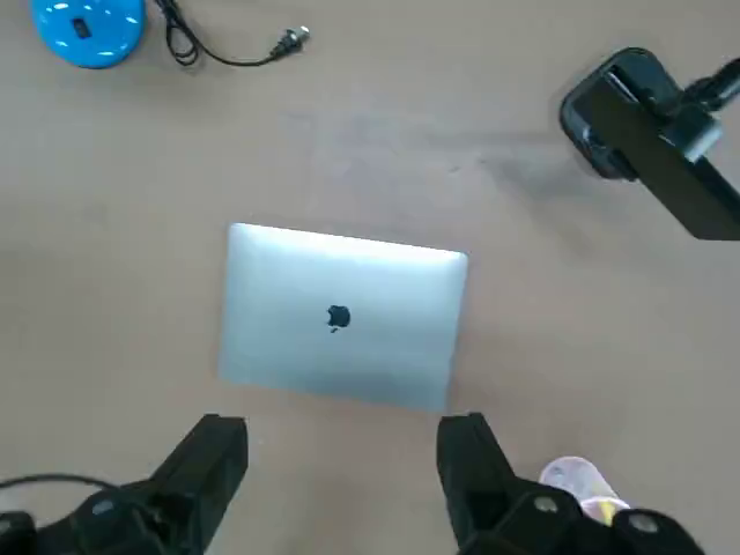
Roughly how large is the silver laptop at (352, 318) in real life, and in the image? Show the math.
Real size ≈ 30.7 cm
Opposite edges: (223, 300), (456, 333)
Size in pixels = √((456 - 223)² + (333 - 300)²) = 235 px
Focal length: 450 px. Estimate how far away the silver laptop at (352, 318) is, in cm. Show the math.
Distance from the camera = focal length × real size / size in pixels = 450 × 30.7 / 235 = 58.8 cm
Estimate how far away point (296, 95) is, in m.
0.553
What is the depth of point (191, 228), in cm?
58.3
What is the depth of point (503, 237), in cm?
56.3
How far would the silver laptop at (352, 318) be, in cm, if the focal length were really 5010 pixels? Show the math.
Distance from the camera = focal length × real size / size in pixels = 5010 × 30.7 / 235 = 654.5 cm
